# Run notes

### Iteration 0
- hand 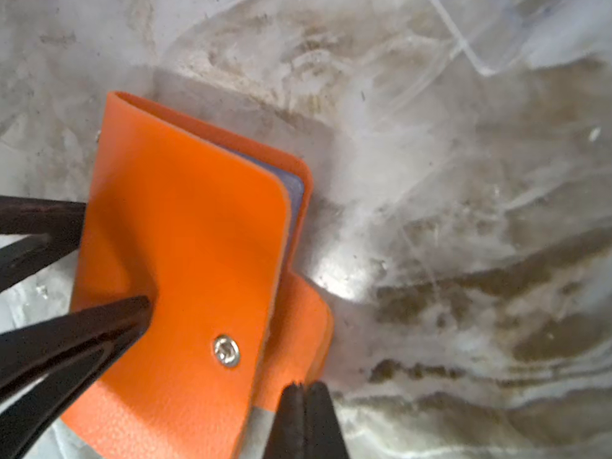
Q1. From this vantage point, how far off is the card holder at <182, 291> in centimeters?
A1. 12.1 cm


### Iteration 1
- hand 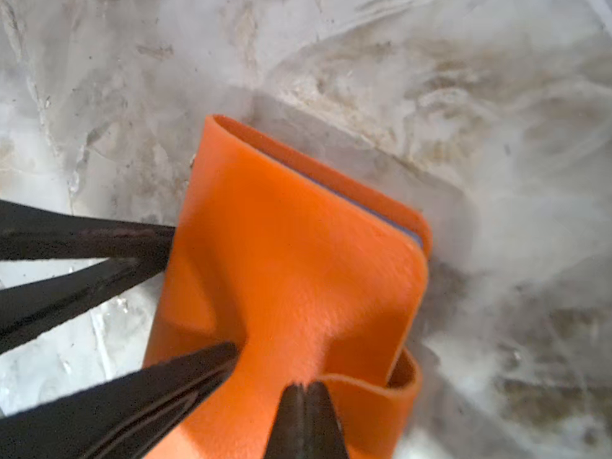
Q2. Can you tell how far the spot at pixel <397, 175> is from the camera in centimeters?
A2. 10.3 cm

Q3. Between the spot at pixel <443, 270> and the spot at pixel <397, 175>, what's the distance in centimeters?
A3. 2.4 cm


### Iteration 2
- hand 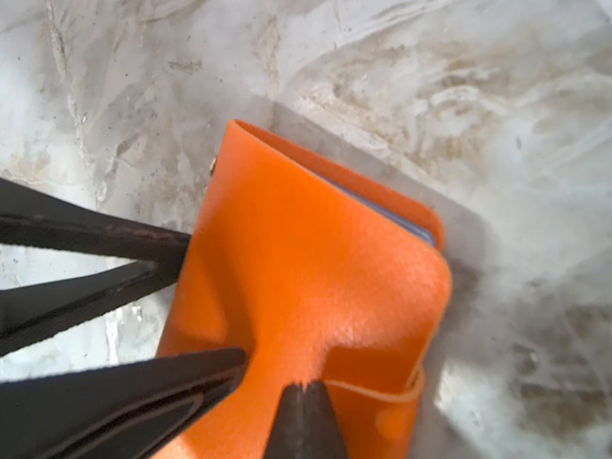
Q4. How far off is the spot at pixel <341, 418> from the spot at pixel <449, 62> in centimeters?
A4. 8.1 cm

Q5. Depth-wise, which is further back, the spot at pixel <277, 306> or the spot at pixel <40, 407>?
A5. the spot at pixel <277, 306>


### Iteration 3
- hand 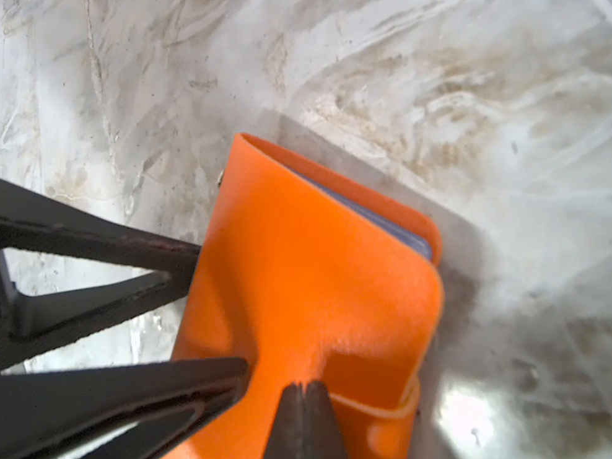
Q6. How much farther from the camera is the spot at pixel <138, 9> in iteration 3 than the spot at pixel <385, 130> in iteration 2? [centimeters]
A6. 8.5 cm

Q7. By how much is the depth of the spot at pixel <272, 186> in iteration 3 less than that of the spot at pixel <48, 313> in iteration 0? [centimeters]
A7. 5.9 cm

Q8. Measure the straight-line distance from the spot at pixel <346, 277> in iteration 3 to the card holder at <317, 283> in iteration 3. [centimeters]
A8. 0.8 cm

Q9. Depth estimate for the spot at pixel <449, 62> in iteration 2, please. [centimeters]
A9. 9.6 cm

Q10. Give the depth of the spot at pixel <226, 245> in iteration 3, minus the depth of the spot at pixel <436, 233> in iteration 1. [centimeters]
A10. 2.2 cm

